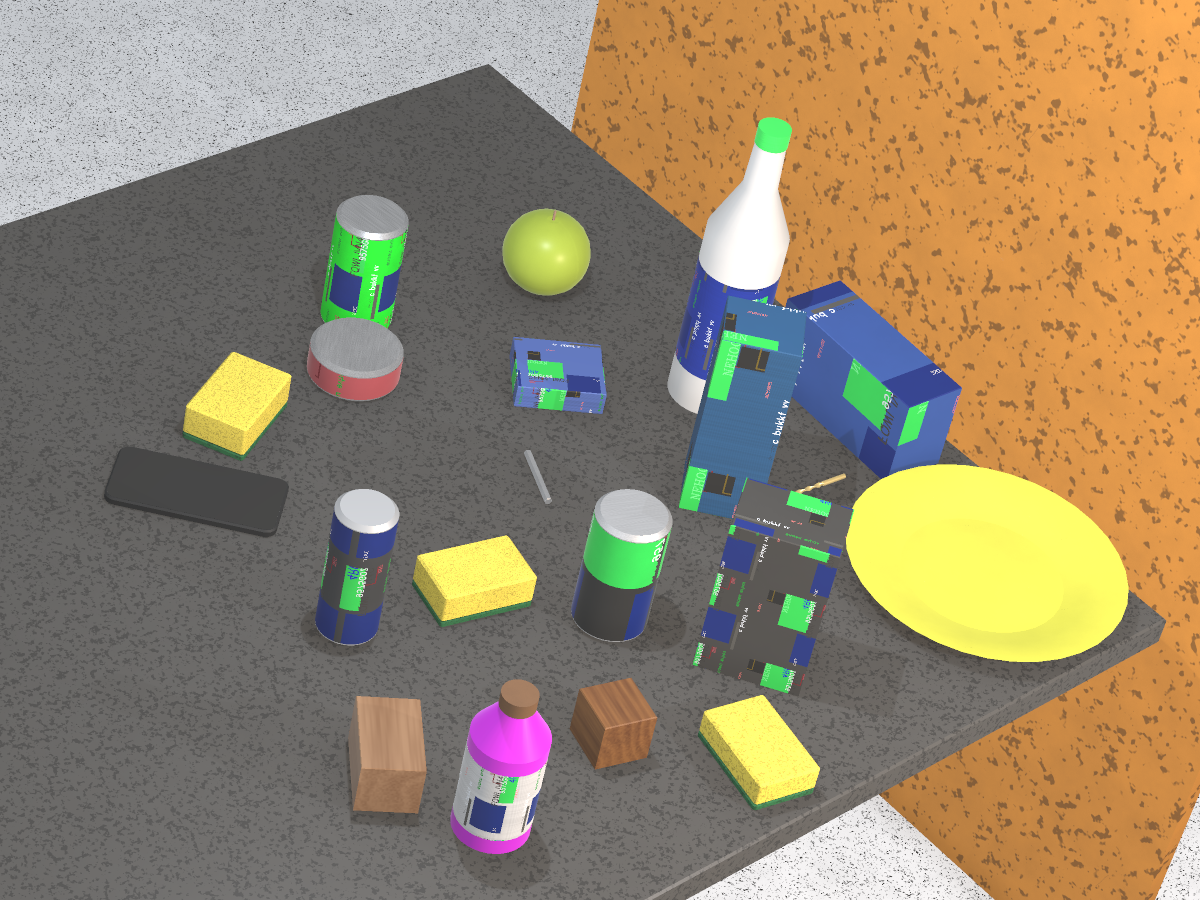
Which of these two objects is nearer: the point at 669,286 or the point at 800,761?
the point at 800,761

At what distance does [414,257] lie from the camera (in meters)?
3.238

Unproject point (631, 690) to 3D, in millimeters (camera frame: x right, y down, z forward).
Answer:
(26, 196, 2766)

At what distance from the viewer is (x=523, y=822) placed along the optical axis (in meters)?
2.657

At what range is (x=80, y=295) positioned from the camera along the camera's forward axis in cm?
310.4

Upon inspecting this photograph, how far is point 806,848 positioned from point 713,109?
784mm

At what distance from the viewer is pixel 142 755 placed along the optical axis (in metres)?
2.680

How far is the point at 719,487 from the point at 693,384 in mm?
146

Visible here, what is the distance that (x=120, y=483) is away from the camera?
2906 mm

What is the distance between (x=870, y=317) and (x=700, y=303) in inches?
6.87

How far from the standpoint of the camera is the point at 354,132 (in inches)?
132.93

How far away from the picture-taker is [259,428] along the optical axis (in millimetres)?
2979

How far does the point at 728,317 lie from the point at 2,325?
65.9 cm

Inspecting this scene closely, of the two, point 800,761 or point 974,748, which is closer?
point 800,761

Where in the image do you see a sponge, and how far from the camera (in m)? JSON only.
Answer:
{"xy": [236, 406], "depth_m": 2.966}

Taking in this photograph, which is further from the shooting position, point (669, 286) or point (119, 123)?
point (119, 123)

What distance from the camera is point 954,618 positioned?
9.756 feet

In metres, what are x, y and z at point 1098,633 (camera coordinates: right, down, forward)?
(0.436, 0.160, 2.969)
